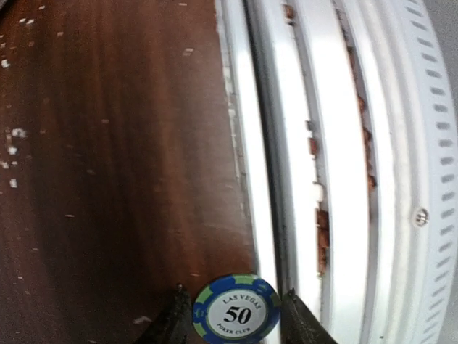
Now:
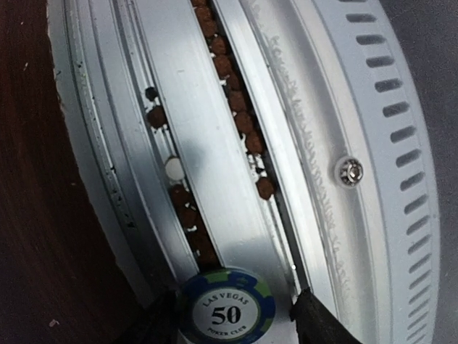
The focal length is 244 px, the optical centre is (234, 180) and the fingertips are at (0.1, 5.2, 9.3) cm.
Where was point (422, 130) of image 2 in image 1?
out of view
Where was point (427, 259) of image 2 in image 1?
[443, 289]
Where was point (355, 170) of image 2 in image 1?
[424, 217]
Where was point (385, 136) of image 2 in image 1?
[439, 196]
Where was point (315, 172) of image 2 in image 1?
[401, 213]
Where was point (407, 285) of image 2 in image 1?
[429, 306]
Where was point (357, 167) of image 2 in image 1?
[426, 215]
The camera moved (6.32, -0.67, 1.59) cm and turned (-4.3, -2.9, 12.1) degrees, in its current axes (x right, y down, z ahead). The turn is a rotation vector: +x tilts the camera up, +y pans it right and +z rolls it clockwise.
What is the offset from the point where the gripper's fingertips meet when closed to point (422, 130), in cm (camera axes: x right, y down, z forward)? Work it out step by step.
Same point in image 1: out of view, so can't triangulate
Depth by eye ≈ 9.0 cm
Right of the camera ≈ 8.8 cm
Down from the camera ≈ -2.3 cm
Offset = (right, down, depth) − fingertips = (8.8, -2.3, 9.0) − (0.1, 5.2, 9.3) = (8.7, -7.5, -0.3) cm
If I closed now, would that point be between the fingertips? no
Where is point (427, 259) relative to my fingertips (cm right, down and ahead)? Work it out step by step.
Same point in image 1: (443, 289)
Lens distortion: too large to triangulate
Depth by eye ≈ 9.7 cm
Right of the camera ≈ 10.2 cm
Down from the camera ≈ 4.2 cm
Offset = (right, down, depth) − fingertips = (10.2, 4.2, 9.7) − (0.1, 5.2, 9.3) = (10.1, -1.0, 0.4) cm
If I closed now, would that point be between the fingertips? no
